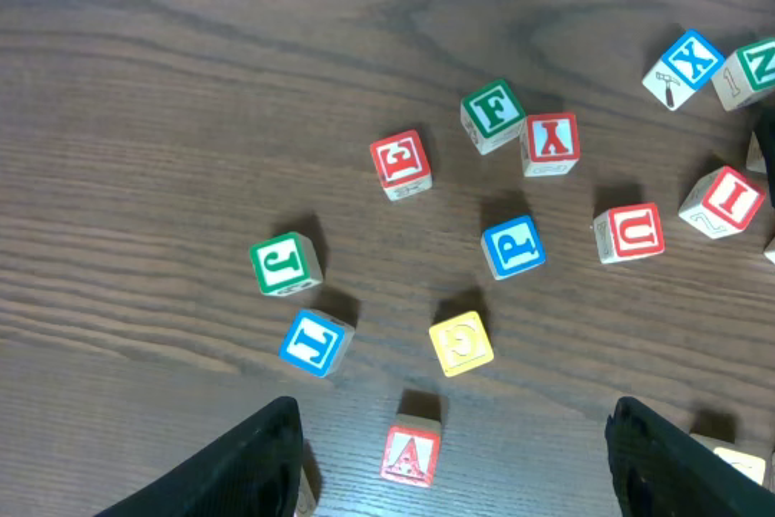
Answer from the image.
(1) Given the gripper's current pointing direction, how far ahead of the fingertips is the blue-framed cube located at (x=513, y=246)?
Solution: Around 178 millimetres
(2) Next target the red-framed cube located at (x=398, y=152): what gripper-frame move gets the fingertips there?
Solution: Left: 31 millimetres, up: 6 millimetres, forward: 208 millimetres
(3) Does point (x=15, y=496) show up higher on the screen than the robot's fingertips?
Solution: No
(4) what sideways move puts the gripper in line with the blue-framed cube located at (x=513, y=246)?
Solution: Right: 37 millimetres
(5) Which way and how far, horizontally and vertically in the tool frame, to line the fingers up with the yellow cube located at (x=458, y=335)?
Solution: Right: 5 millimetres, down: 85 millimetres
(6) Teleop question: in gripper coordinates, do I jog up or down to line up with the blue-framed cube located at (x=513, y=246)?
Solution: Down
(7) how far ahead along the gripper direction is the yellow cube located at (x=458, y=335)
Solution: Around 151 millimetres
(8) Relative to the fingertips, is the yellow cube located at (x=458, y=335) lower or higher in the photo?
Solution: Higher
